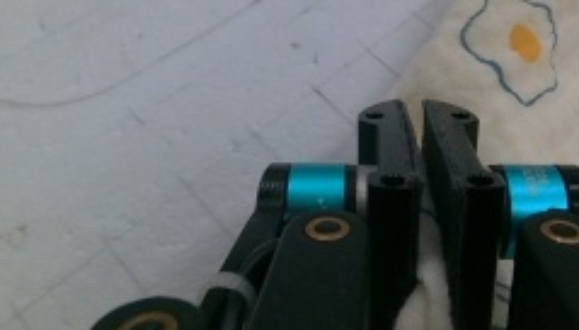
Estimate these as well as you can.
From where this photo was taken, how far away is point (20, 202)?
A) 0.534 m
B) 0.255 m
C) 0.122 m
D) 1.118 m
C
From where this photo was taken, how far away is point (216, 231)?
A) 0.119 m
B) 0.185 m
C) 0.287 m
A
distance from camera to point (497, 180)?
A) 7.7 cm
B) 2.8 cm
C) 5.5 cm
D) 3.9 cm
A
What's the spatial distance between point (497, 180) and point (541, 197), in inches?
0.3 in
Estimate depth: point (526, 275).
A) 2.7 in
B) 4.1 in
A
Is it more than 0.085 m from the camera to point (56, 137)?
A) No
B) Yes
B
